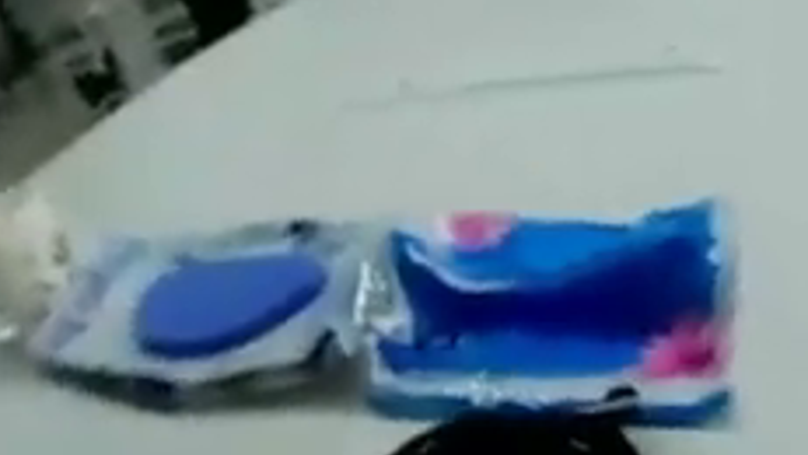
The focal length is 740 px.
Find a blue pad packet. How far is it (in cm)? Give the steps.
Pixel: (494, 309)
Opposite edges: (365, 313), (729, 313)
Apparent size = 729 - 365 = 364 px
Physical size ≈ 13.0 cm
Distance from the camera = focal length * physical size / apparent size = 740 * 13.0 / 364 = 26.4 cm
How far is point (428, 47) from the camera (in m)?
0.641
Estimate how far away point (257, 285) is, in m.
0.341
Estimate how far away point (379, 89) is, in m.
0.580
